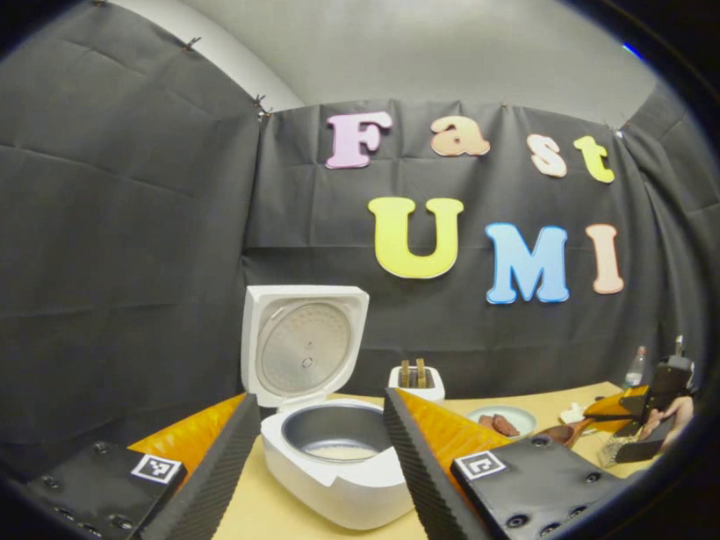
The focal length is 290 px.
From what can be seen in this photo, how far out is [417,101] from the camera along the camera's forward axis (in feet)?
3.686

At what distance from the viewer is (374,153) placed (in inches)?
43.90

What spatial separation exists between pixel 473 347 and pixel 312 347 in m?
0.664

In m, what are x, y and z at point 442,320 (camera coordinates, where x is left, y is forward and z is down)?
(-0.300, 0.957, 0.203)

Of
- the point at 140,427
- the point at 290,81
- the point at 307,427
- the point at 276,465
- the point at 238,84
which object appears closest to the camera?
the point at 276,465

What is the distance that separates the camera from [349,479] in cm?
22.7

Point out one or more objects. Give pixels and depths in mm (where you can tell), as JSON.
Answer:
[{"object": "spoon", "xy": [558, 434]}, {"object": "white rice cooker", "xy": [325, 479], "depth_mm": 278}]

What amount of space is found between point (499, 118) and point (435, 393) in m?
1.311

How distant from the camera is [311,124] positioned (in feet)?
3.993

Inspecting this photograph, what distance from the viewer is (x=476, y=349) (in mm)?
917

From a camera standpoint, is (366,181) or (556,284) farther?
(366,181)

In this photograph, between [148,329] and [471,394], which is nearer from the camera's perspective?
[148,329]

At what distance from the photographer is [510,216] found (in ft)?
3.140

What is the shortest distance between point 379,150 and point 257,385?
109.8 cm

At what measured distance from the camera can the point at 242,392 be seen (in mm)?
1014

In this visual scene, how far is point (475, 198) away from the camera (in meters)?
0.997

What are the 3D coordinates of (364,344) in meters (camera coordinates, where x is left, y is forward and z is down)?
(-0.023, 0.992, 0.309)

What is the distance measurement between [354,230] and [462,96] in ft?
8.271
